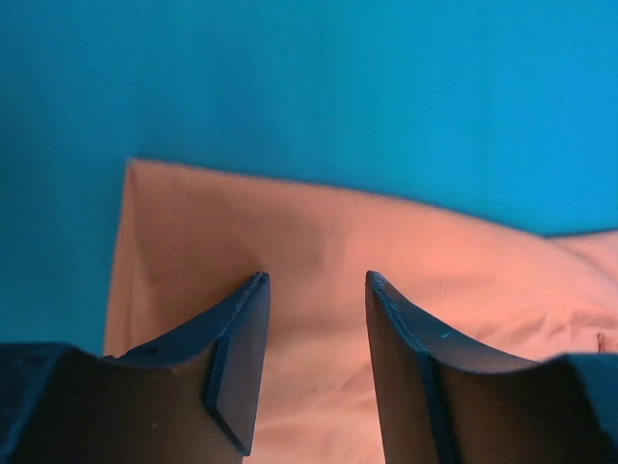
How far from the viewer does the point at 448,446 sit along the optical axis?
0.062m

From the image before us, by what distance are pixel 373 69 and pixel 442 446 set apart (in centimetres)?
15.2

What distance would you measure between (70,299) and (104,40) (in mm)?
80

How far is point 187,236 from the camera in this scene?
132 millimetres

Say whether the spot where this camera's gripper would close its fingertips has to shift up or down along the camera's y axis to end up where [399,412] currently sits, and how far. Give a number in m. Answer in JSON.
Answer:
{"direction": "down", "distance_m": 0.023}

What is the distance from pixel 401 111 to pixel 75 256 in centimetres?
14.8

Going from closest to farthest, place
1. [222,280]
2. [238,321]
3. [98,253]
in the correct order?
[238,321] < [98,253] < [222,280]

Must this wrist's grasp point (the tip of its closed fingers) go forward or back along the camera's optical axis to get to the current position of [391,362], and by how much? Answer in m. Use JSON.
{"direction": "back", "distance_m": 0.053}

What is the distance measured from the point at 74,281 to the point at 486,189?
0.212 metres

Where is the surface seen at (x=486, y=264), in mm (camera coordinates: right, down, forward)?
(104, 19, 227)

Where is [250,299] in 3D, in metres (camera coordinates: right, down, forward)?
(-0.019, 0.020, 0.113)

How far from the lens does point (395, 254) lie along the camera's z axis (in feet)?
0.610

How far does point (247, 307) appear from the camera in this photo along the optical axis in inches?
4.17

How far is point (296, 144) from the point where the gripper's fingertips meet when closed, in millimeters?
55

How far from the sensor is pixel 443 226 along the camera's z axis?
20.3cm

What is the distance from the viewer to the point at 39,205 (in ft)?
0.359

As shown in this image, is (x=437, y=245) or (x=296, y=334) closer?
(x=296, y=334)

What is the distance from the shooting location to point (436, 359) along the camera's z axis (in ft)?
0.213

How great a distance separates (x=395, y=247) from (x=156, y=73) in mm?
126

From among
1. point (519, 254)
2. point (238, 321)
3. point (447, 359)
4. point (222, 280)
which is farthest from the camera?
point (519, 254)

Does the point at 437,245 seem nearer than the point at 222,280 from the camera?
No

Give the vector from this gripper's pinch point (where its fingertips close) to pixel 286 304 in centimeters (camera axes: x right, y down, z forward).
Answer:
(-1.2, 1.0, 0.7)

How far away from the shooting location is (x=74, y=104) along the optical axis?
11.1 cm

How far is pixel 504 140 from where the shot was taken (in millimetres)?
229

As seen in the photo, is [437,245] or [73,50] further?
[437,245]

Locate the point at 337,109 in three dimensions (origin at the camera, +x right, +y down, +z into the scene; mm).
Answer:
(10, -52, 161)

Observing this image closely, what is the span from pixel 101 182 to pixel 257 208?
0.053m
